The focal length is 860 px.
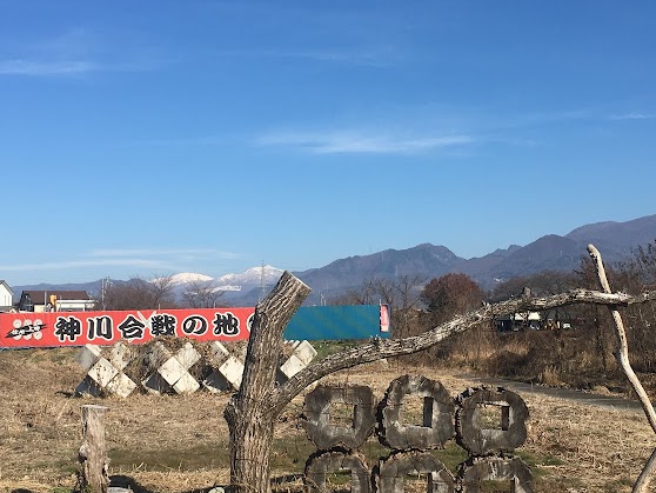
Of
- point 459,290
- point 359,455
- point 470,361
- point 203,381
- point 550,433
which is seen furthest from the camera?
point 459,290

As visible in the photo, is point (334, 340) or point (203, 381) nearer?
point (203, 381)

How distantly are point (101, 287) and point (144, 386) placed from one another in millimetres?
60909

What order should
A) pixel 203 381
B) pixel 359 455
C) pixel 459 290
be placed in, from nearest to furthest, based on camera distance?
pixel 359 455 → pixel 203 381 → pixel 459 290

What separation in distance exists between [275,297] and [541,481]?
429 centimetres

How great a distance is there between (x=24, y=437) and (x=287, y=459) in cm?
480

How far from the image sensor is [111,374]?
20.8m

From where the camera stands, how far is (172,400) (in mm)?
20333

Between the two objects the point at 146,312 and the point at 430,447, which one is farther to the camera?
the point at 146,312

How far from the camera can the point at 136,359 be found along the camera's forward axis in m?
22.3

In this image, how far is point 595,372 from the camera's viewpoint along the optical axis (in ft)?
80.0

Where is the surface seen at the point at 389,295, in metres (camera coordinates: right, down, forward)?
(3.41, 2.73, 47.54)

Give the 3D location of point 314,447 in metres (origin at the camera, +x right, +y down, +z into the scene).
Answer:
(-0.21, 3.11, 13.28)

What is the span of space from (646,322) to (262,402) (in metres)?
17.6

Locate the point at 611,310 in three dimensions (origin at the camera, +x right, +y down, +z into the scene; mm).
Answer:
(3056, 685, 9240)

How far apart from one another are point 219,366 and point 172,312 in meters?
10.4

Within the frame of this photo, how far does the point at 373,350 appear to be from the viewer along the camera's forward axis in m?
8.79

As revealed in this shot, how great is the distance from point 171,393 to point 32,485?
11457mm

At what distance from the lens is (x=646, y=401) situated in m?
8.87

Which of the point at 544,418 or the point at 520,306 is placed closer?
the point at 520,306

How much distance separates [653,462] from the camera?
8766 millimetres

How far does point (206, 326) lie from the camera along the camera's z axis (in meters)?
31.9

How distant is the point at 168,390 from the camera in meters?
21.4
